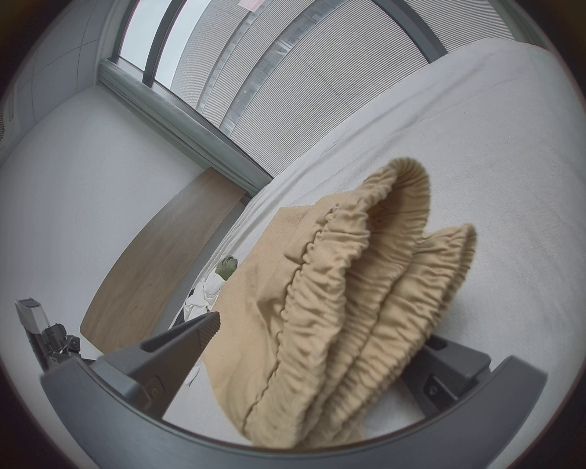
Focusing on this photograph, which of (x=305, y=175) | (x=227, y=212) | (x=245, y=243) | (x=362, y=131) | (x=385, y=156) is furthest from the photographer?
(x=227, y=212)

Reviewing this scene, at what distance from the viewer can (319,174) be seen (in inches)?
13.32

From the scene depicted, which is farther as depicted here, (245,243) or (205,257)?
(205,257)

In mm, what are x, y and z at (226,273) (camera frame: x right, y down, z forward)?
(-171, 95, 384)

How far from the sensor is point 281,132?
963mm

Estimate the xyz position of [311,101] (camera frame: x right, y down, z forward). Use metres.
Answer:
(0.112, -0.795, 0.761)

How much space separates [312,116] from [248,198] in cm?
82.0

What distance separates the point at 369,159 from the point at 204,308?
0.442 metres

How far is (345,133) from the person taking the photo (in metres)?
0.431

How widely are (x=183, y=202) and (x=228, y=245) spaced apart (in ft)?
1.838

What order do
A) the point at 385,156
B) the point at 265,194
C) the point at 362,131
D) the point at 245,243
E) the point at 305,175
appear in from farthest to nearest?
1. the point at 265,194
2. the point at 245,243
3. the point at 305,175
4. the point at 362,131
5. the point at 385,156

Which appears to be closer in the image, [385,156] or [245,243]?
[385,156]

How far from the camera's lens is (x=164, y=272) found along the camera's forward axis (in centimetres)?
75.3

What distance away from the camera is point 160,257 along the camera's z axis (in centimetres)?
76.8

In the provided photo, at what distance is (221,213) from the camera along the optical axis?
111.1 cm

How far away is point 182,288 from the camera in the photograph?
800 mm

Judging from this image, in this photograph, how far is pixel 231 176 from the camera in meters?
1.189

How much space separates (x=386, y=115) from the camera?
0.866ft

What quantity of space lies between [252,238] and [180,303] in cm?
73.6

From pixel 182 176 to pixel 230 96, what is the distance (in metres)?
0.704

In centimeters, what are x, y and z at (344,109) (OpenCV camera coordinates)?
(30.0, -72.8, 73.6)

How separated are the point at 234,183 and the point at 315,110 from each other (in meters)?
0.840

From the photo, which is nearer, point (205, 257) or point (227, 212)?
point (205, 257)
